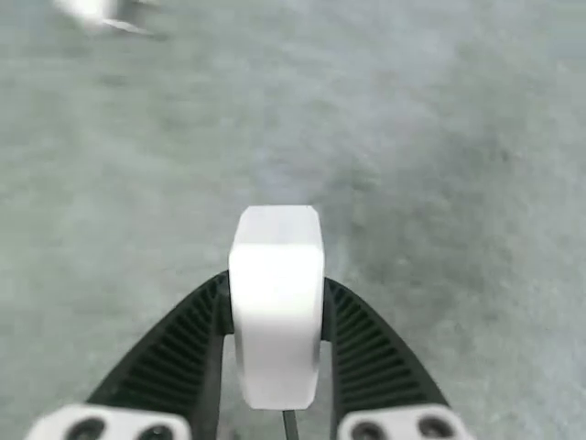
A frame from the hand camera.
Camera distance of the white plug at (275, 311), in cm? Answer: roughly 11.1 cm
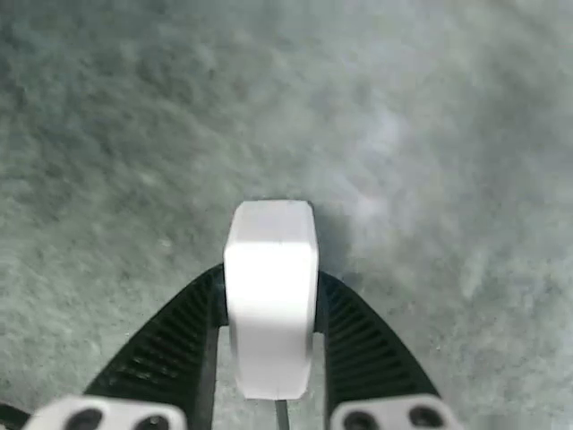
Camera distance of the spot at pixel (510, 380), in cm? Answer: roughly 14.3 cm
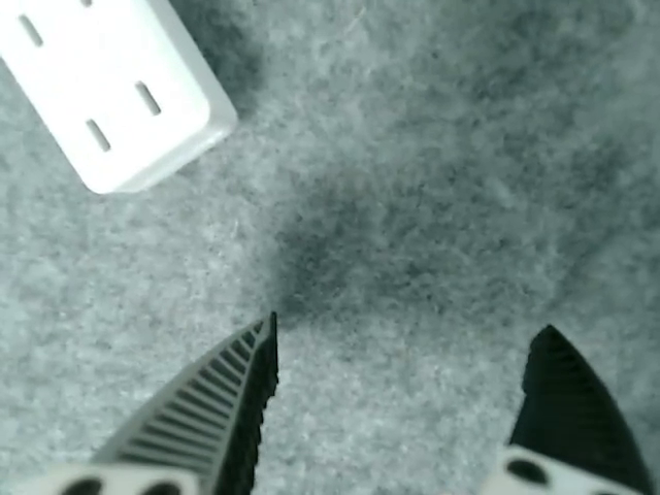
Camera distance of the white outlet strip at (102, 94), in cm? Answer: roughly 10.6 cm
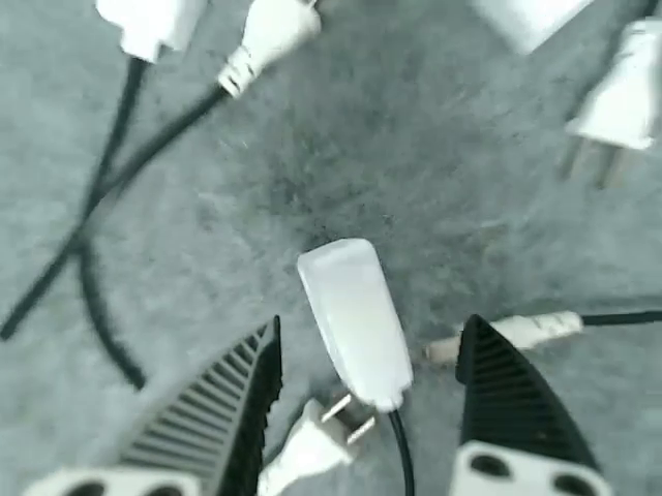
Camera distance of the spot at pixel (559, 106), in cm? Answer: roughly 15.3 cm
